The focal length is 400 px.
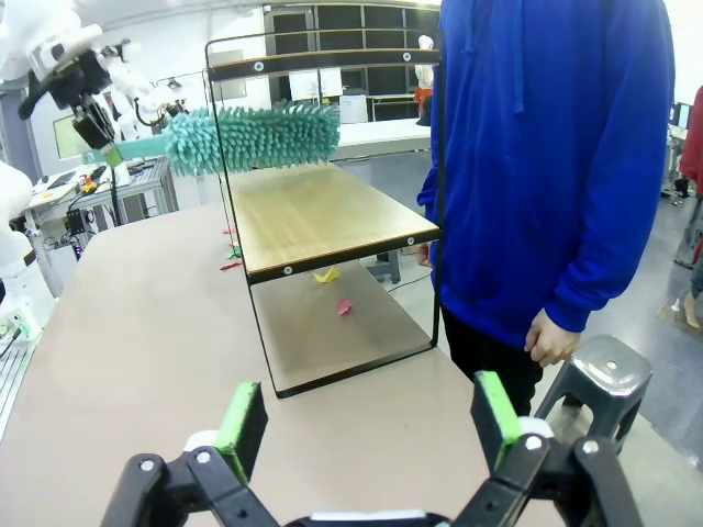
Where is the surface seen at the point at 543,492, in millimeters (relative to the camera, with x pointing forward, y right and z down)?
(88, 53, 61)

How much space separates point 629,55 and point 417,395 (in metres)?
0.451

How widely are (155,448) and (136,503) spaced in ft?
1.177

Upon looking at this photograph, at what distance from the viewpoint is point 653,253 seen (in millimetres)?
2287

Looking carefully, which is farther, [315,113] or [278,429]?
[315,113]

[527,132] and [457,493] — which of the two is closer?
[457,493]

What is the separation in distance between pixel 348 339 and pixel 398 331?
69 mm

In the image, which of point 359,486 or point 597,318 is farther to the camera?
point 597,318

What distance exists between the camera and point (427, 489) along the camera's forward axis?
12.43 inches

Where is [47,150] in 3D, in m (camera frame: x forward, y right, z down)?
(4.342, -4.399, -1.742)

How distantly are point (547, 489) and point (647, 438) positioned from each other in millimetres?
1522

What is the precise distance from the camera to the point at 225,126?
56.0 centimetres

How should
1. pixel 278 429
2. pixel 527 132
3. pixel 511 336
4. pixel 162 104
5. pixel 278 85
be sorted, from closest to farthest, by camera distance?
1. pixel 278 429
2. pixel 527 132
3. pixel 511 336
4. pixel 162 104
5. pixel 278 85

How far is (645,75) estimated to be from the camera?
302mm

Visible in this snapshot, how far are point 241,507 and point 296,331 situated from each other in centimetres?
47.0

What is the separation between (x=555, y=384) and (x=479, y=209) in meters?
0.771

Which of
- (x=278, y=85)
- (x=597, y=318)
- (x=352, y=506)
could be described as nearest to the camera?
(x=352, y=506)

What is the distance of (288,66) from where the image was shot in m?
0.284

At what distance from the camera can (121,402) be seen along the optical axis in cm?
42.2

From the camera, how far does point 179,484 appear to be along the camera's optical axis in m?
0.087

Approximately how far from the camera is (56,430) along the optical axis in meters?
0.371

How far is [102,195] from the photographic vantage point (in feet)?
6.366

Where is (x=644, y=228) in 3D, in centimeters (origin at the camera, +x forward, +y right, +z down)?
(37.7, 34.6, -5.0)
